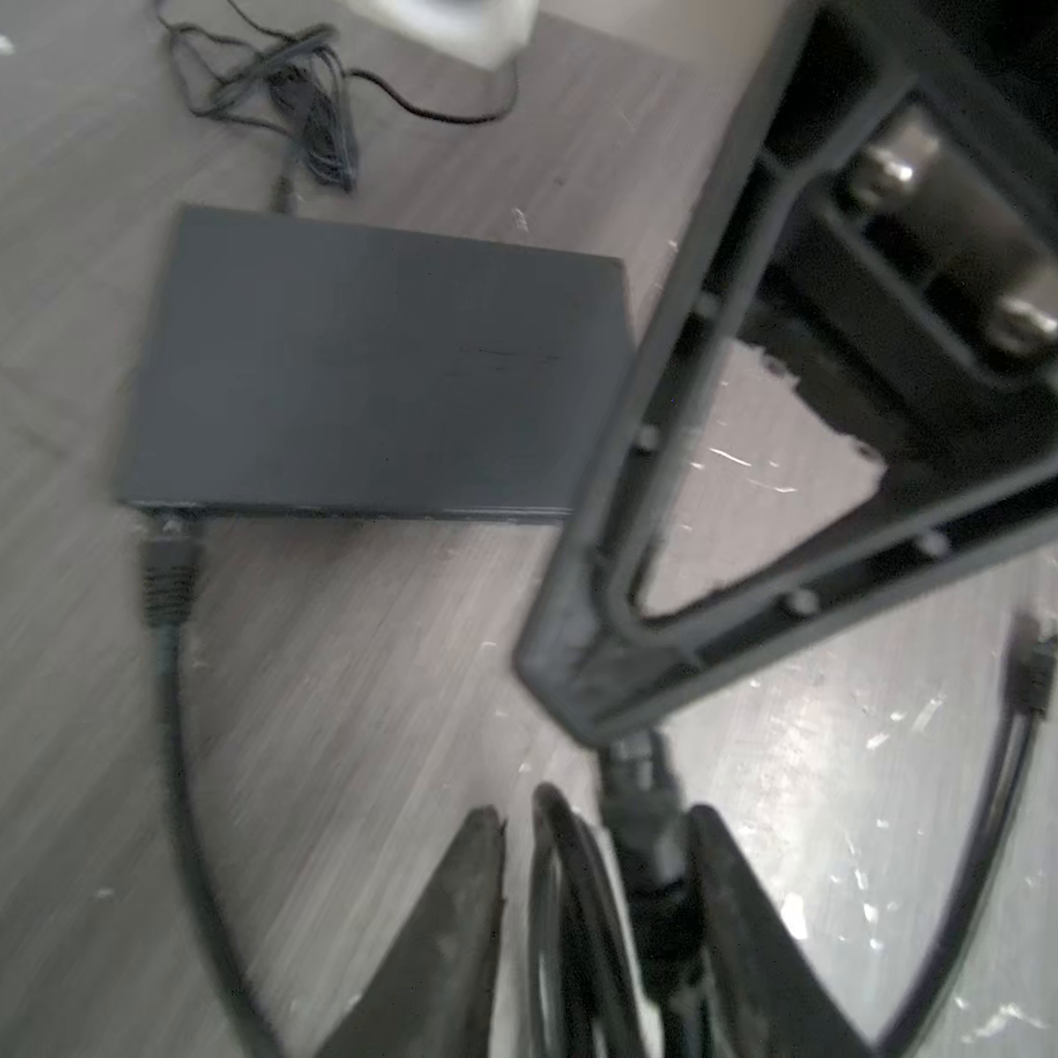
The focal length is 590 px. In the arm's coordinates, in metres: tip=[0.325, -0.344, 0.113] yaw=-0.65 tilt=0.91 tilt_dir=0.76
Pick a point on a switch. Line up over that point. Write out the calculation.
Switch: at (361, 366)
Where the gripper would land: (516, 822)
Error right in the picture ≈ -0.059 m
Error up in the picture ≈ 0.129 m
Picture right, in the arm's axes = (cos(yaw), sin(yaw)) = (cos(-0.65), sin(-0.65)) = (0.796, -0.605)
Picture up, in the arm's axes = (-sin(yaw), cos(yaw)) = (0.605, 0.796)
Move = error right · picture right + error up · picture up = -0.059 · (0.796, -0.605) + 0.129 · (0.605, 0.796) = (0.031, 0.138) m
Target = tip + move = (0.325, -0.344) + (0.031, 0.138) = (0.356, -0.206) m
Distance to move = √(0.031² + 0.138²) = 0.141 m
Lined up before moving (within 0.02 m)? 0.141 ≥ 0.02, so no
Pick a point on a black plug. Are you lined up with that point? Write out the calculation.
Black plug: at (170, 558)
Where the gripper would land: (516, 822)
Error right in the picture ≈ -0.104 m
Error up in the picture ≈ 0.066 m
Picture right, in the arm's axes = (cos(yaw), sin(yaw)) = (cos(-0.65), sin(-0.65)) = (0.796, -0.605)
Picture up, in the arm's axes = (-sin(yaw), cos(yaw)) = (0.605, 0.796)
Move = error right · picture right + error up · picture up = -0.104 · (0.796, -0.605) + 0.066 · (0.605, 0.796) = (-0.043, 0.115) m
Target = tip + move = (0.325, -0.344) + (-0.043, 0.115) = (0.282, -0.229) m
Distance to move = √((-0.043)² + 0.115²) = 0.123 m
Lined up (within 0.02 m)? 0.123 ≥ 0.02, so no
